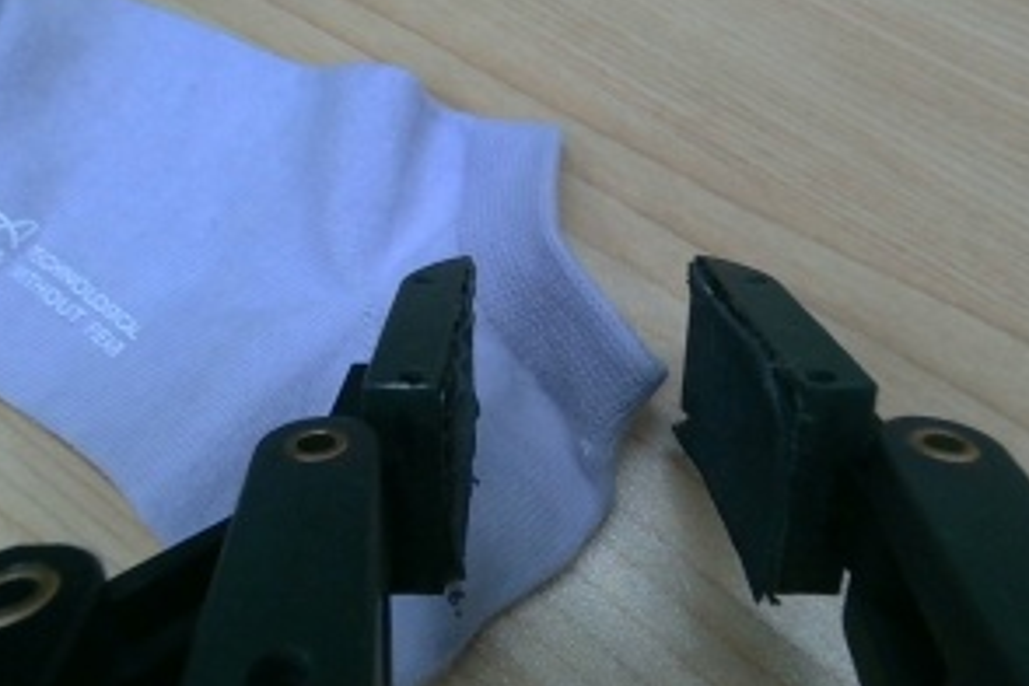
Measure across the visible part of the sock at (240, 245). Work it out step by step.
True size ≈ 8.0 cm
Endpoints: (101, 467), (354, 64)
Size in the image = √((354 - 101)² + (467 - 64)²) = 476 px
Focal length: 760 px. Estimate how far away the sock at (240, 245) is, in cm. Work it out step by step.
Distance from the camera = focal length × true size / size in the image = 760 × 8.0 / 476 = 12.8 cm
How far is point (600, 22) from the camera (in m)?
0.158
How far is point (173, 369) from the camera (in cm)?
11.9
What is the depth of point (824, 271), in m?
0.125
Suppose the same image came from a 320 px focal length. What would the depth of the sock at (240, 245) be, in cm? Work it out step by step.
Distance from the camera = focal length × true size / size in the image = 320 × 8.0 / 476 = 5.4 cm
